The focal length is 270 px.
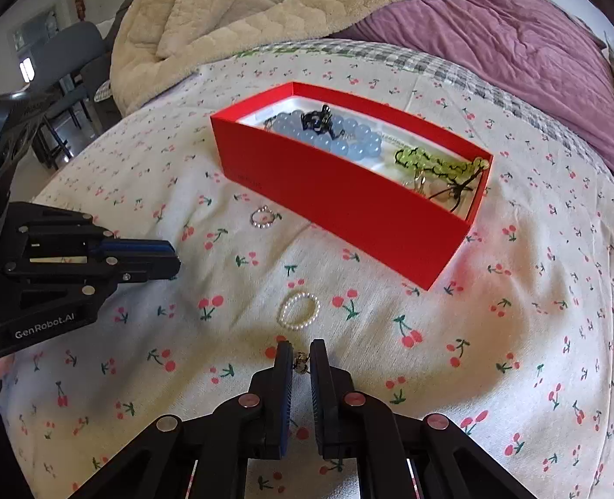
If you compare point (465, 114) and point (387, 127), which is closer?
point (387, 127)

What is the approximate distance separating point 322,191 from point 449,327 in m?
0.10

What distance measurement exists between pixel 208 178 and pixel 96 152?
0.29 metres

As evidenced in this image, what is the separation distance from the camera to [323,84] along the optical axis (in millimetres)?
318

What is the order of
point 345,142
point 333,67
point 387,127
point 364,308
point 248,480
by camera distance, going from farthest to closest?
point 333,67, point 387,127, point 345,142, point 364,308, point 248,480

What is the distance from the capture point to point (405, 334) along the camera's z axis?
0.403 ft

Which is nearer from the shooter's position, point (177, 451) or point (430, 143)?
point (177, 451)

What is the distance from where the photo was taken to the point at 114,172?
23.7cm

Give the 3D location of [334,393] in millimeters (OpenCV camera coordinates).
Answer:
(9, 46, 76)

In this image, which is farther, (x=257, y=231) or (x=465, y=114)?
(x=465, y=114)

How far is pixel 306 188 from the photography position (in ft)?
0.51

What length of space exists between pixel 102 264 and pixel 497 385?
0.20 metres

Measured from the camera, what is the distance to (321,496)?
0.229 feet

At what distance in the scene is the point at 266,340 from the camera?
0.13m

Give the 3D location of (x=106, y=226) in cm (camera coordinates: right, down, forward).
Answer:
(-16.6, -2.4, 17.7)

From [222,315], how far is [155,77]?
2.026ft

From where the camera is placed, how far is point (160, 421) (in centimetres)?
5.6

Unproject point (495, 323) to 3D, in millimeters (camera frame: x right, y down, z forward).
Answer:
(103, 37, 115)

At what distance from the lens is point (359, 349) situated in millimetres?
122

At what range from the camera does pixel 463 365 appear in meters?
0.11

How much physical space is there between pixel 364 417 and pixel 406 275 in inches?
3.85

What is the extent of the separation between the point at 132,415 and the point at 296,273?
0.12 metres

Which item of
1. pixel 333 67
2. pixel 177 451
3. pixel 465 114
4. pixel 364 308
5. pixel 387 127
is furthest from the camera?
pixel 333 67
